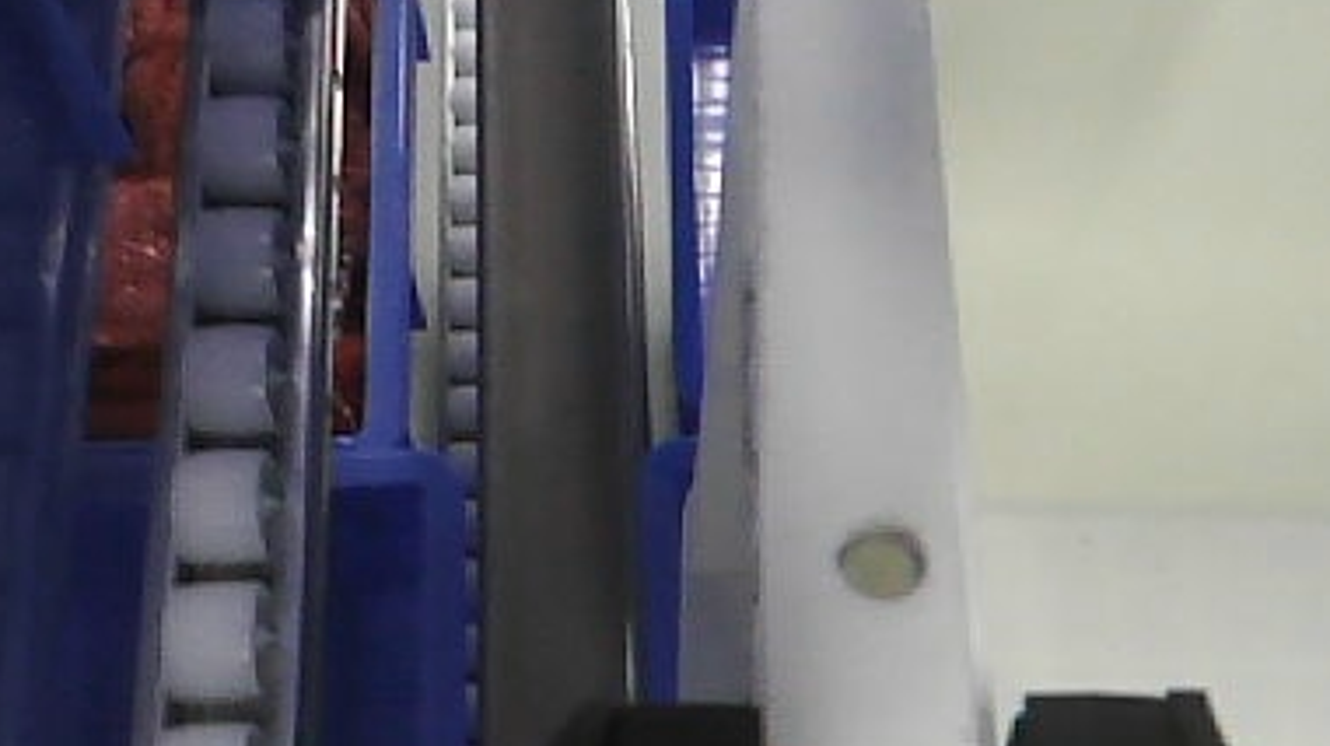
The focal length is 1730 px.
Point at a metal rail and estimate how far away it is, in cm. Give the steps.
Location: (554, 211)
Opposite edges: (484, 215), (631, 214)
Span in pixels = √((631 − 484)² + (215 − 214)²) = 147 px
Physical span ≈ 3.8 cm
Distance = focal length × physical span ÷ span in pixels = 1730 × 3.8 ÷ 147 = 44.7 cm
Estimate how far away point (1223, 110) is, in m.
0.273
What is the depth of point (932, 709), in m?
0.097
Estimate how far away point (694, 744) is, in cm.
10.1
